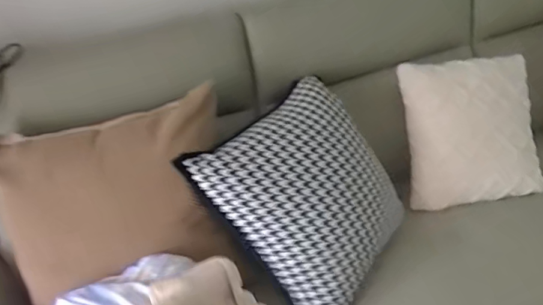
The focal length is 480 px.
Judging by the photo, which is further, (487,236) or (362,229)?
(487,236)

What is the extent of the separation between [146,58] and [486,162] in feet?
3.19

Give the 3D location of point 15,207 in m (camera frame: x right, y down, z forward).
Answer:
(-0.547, 0.117, 1.000)

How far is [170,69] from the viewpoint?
145.3 centimetres

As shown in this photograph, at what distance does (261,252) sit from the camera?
1.01 m

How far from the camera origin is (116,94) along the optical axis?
1.48 meters

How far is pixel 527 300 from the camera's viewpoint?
114.8 cm

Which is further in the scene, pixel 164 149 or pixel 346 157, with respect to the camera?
pixel 346 157

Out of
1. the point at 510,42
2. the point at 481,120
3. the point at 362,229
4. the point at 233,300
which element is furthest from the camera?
the point at 510,42

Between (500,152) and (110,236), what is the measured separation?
975mm

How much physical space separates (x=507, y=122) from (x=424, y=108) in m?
0.20

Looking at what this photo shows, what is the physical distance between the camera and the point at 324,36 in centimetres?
149.8

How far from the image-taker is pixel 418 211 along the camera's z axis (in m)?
1.27

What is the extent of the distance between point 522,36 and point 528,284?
2.221 ft

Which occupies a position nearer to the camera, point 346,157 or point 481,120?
point 346,157

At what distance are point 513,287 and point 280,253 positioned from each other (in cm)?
59.8

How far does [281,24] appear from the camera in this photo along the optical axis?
1.38 metres

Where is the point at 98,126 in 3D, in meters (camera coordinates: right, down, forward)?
(-0.376, -0.057, 1.024)

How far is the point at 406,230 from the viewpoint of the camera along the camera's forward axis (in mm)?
1243

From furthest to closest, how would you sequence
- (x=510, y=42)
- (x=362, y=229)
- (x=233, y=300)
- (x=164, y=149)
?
(x=510, y=42) → (x=362, y=229) → (x=164, y=149) → (x=233, y=300)

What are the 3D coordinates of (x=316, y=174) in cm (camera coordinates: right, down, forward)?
(9.7, 4.7, 103.1)

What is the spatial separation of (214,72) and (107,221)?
63.0 centimetres

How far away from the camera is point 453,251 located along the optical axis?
120.5 centimetres
